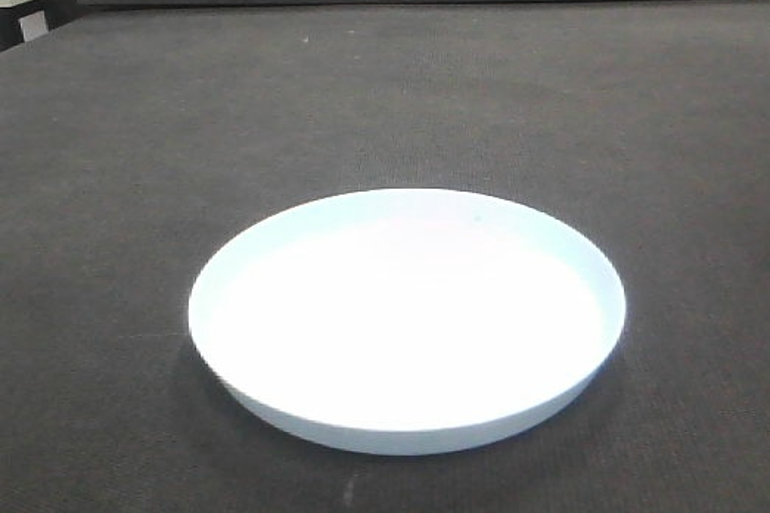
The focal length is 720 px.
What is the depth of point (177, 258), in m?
0.379
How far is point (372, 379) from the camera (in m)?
0.282
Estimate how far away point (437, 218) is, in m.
0.399
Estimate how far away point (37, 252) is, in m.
0.390
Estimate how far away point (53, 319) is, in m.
0.330
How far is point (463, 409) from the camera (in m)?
0.269
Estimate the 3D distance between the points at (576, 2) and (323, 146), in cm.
58.4
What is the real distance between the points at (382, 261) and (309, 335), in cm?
7.1
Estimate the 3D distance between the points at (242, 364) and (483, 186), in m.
0.213
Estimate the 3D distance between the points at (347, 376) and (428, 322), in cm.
4.8
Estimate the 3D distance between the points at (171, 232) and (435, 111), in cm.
25.9
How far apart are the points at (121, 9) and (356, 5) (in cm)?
34.8
